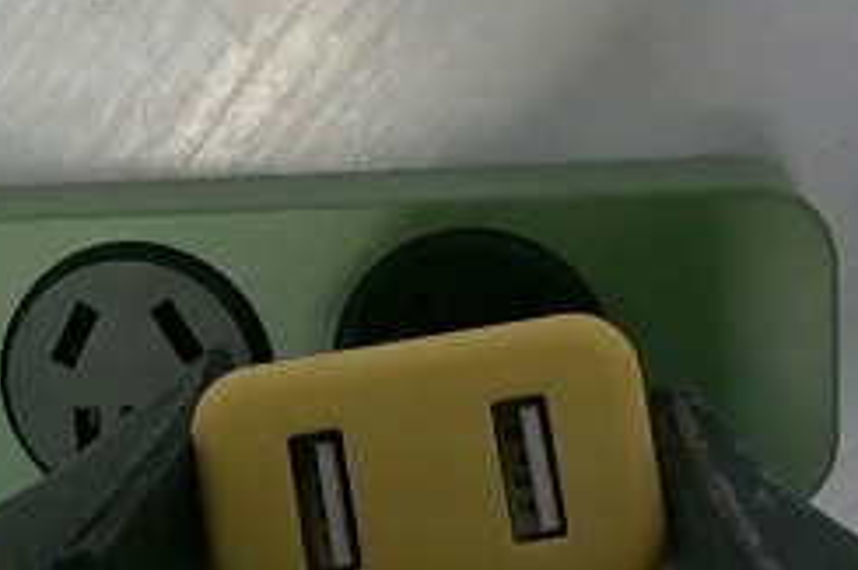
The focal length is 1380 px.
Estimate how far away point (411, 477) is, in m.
0.119
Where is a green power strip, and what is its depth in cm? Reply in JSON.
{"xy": [709, 264], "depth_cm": 17.7}
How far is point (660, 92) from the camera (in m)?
0.202
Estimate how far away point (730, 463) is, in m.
0.117
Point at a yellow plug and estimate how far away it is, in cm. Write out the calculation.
Location: (429, 484)
Endpoints: (208, 522), (654, 448)
Size in the image = √((654 − 208)² + (522 − 448)²) = 452 px
Real size ≈ 3.9 cm
Distance from the camera = focal length × real size ÷ size in the image = 1380 × 3.9 ÷ 452 = 11.9 cm
